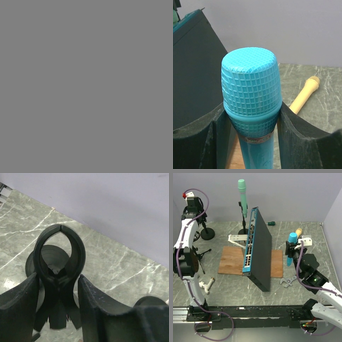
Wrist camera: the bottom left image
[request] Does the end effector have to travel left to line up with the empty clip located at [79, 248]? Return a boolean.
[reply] False
